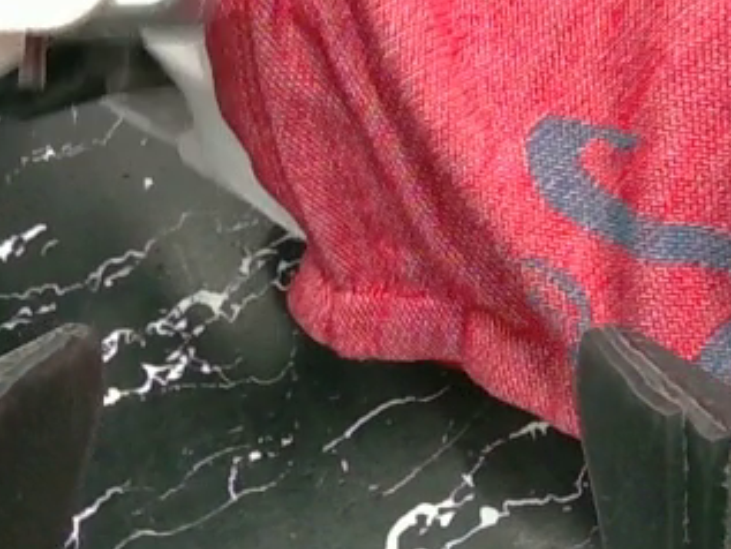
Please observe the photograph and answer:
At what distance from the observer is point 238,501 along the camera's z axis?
0.351 metres

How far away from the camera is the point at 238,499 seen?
1.153ft

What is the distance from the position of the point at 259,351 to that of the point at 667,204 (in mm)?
211

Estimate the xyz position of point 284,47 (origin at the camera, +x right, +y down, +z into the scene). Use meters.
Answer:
(-0.022, -0.062, 0.246)

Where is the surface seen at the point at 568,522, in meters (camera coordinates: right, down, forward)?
(0.072, 0.088, 0.322)

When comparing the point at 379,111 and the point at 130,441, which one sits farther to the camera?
the point at 130,441

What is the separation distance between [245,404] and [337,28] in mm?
181

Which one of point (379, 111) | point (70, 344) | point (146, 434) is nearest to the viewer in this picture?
point (70, 344)

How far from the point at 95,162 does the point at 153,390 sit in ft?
0.416

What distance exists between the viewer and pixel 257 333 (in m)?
0.381

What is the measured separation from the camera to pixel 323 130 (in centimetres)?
25.3

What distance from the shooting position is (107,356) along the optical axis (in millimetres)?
392

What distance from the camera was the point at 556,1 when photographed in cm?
21.8

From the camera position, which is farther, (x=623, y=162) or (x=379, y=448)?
(x=379, y=448)

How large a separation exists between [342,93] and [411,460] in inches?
6.21

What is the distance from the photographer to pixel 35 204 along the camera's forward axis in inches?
17.23

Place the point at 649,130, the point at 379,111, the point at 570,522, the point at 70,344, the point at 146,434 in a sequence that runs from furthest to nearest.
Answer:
the point at 146,434 > the point at 570,522 > the point at 379,111 > the point at 649,130 > the point at 70,344

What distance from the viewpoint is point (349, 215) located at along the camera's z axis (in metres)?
0.265

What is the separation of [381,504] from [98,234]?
18.5 centimetres

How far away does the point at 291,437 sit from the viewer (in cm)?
35.8

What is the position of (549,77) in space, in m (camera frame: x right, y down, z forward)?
(0.045, -0.048, 0.220)

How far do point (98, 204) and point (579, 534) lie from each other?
0.856 ft

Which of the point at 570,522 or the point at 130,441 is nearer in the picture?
the point at 570,522
